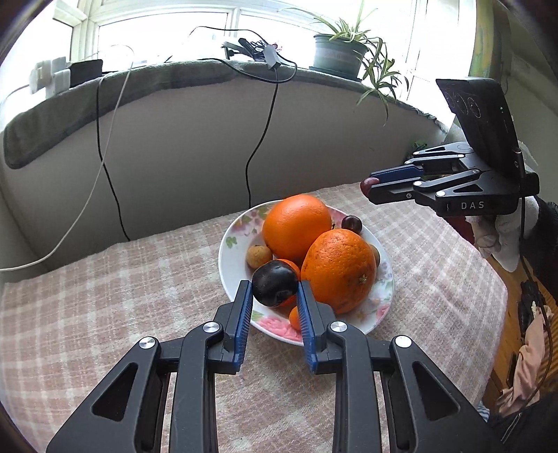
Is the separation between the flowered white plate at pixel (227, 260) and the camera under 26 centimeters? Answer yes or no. Yes
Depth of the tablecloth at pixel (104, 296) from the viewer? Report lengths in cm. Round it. About 16 centimeters from the camera.
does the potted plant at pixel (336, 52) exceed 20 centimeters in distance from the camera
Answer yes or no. Yes
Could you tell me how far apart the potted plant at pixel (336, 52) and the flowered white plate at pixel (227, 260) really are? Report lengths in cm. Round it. The distance is about 53 centimeters.
